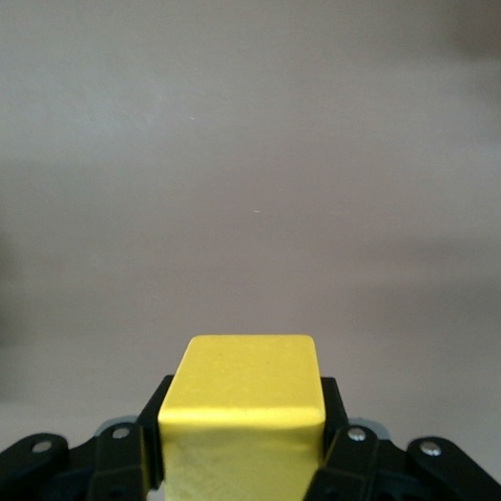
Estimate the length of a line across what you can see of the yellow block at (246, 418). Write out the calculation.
Actual span ≈ 4.9 cm
Endpoints: (159, 418), (325, 418)
Span in pixels = 325 − 159 = 166 px
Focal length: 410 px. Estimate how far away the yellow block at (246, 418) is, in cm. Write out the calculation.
Depth = focal length × actual span ÷ span in pixels = 410 × 4.9 ÷ 166 = 12.1 cm
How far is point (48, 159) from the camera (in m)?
0.528
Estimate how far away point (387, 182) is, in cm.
52.9
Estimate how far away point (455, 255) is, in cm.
55.1
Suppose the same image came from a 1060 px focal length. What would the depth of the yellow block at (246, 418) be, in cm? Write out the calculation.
Depth = focal length × actual span ÷ span in pixels = 1060 × 4.9 ÷ 166 = 31.3 cm
